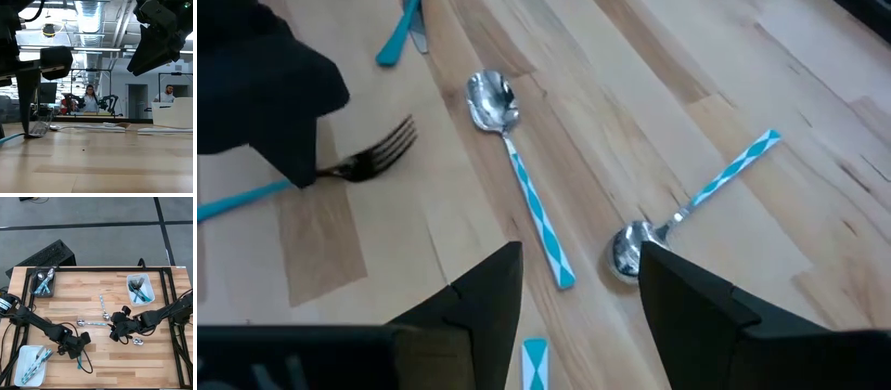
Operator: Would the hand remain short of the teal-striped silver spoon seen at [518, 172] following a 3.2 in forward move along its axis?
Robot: Yes
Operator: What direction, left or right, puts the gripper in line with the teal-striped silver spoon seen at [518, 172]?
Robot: For the teal-striped silver spoon seen at [518, 172], it's left.
